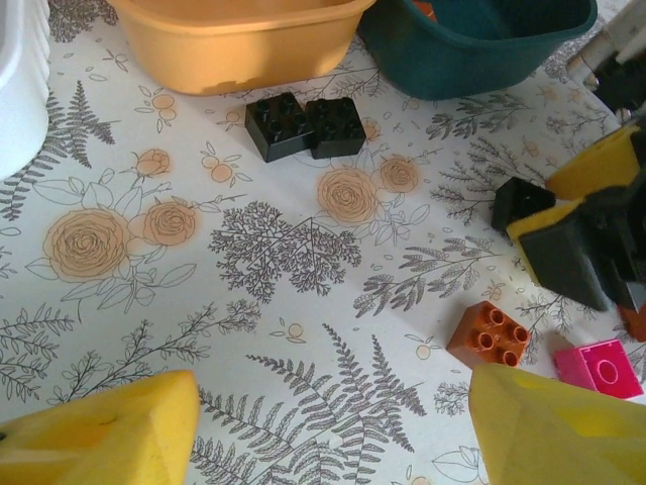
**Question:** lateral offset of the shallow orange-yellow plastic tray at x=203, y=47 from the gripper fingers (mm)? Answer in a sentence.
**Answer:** Centering the tool tip on the shallow orange-yellow plastic tray at x=203, y=47 calls for a sideways translation of 67mm to the left.

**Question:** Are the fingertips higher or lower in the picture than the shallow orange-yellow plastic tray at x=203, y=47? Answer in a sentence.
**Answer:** In the picture, the fingertips appear lower than the shallow orange-yellow plastic tray at x=203, y=47.

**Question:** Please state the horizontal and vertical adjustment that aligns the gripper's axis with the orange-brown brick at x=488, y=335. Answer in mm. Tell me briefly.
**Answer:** Move the gripper 84mm to the right and 65mm down.

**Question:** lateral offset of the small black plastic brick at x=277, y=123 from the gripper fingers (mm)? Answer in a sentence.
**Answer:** Centering the tool tip on the small black plastic brick at x=277, y=123 calls for a sideways translation of 31mm to the left.

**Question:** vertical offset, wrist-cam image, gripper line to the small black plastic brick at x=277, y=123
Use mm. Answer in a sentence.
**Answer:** Viewed through the wrist-mounted camera, the small black plastic brick at x=277, y=123 is displaced vertically from the gripper's boresight by 34mm up.

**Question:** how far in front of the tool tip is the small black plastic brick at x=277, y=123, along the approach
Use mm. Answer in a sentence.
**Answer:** In the pointing direction, the distance still to close between the jaws and the small black plastic brick at x=277, y=123 is 167mm.

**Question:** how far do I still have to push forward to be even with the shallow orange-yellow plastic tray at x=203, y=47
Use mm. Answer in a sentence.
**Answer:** Looking down the gripper's axis, the fingertips are behind the shallow orange-yellow plastic tray at x=203, y=47 by 158mm.

